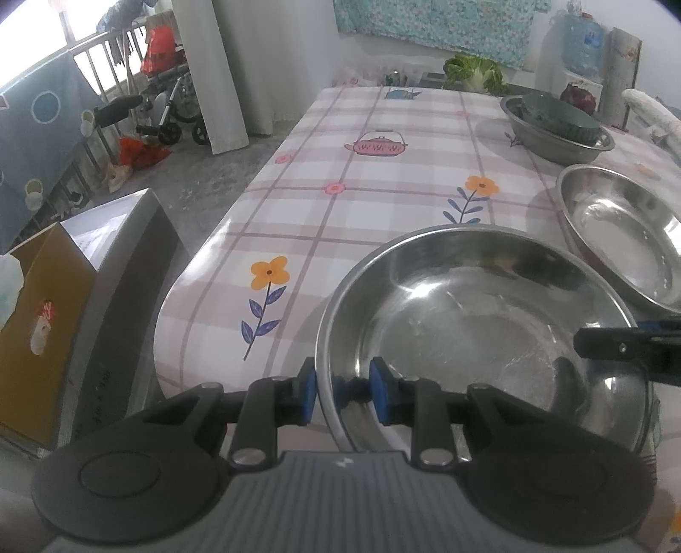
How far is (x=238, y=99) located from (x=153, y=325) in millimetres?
1352

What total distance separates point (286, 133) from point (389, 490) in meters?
1.742

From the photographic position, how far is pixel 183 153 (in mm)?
1615

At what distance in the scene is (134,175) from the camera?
1590 mm

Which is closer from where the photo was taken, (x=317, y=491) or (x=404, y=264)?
(x=317, y=491)

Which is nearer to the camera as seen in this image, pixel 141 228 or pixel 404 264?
pixel 404 264

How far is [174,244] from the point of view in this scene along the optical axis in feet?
2.123

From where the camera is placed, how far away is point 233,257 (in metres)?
0.259

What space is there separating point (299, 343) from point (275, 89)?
1.760 meters

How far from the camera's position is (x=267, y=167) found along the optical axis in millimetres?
360

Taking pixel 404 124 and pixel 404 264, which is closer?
pixel 404 264

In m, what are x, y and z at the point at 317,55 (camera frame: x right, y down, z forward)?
(-0.147, -1.354, 1.461)

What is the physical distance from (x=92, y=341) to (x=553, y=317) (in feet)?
1.847

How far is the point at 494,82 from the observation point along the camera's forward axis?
21.54 inches

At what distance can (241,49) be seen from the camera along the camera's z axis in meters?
1.155

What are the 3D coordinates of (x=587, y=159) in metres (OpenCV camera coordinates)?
(0.305, -0.163, 0.283)

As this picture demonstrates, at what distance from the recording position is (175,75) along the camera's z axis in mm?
1379

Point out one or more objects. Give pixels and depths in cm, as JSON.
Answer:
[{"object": "dark green dish", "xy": [561, 113], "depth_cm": 31.0}, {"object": "checked tablecloth", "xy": [383, 191], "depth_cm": 29.5}]
